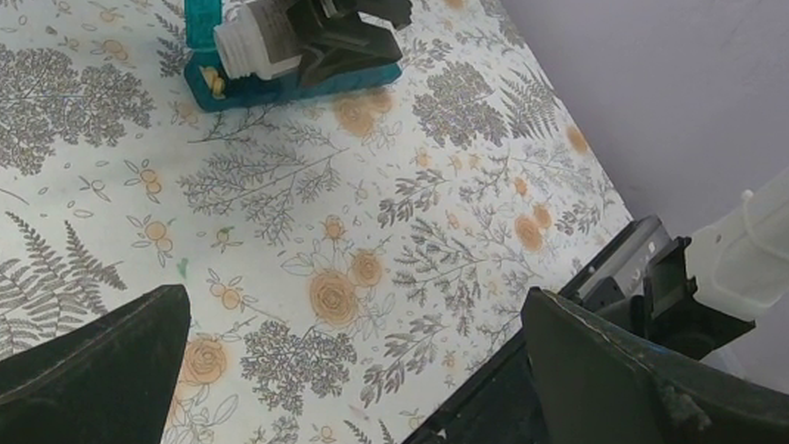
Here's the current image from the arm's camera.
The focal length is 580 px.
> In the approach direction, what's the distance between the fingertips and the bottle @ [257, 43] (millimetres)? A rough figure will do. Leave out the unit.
244
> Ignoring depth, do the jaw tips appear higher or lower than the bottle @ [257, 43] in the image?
lower
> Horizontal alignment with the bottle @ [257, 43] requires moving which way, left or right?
left
